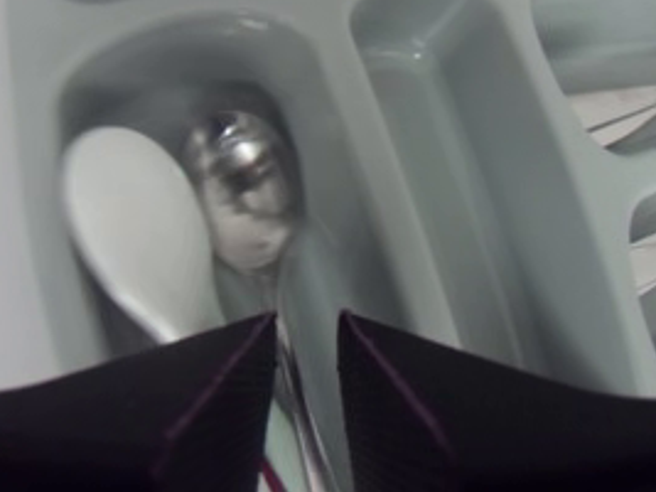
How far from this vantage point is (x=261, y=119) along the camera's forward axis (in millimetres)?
123

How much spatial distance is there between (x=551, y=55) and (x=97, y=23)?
0.501 ft

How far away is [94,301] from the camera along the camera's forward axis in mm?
101

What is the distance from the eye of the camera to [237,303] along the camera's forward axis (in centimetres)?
12.0

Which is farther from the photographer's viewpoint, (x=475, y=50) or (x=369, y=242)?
(x=475, y=50)

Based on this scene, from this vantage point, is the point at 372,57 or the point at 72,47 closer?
the point at 72,47

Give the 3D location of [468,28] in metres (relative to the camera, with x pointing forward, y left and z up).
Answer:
(0.134, -0.037, 0.056)

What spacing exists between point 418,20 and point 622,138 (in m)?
0.103

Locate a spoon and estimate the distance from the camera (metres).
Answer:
(244, 168), 0.119 metres

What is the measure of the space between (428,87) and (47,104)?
0.100m

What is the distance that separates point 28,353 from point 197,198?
0.194 feet

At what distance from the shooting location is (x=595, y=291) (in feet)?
0.391

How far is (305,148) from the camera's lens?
0.120 metres

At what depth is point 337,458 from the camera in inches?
4.94

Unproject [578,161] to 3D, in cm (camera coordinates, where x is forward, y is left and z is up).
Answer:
(12.1, -5.9, 1.9)

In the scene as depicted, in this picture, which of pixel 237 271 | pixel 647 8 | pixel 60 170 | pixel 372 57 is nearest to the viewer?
pixel 60 170

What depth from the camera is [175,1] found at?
0.111m

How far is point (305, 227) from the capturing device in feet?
0.401
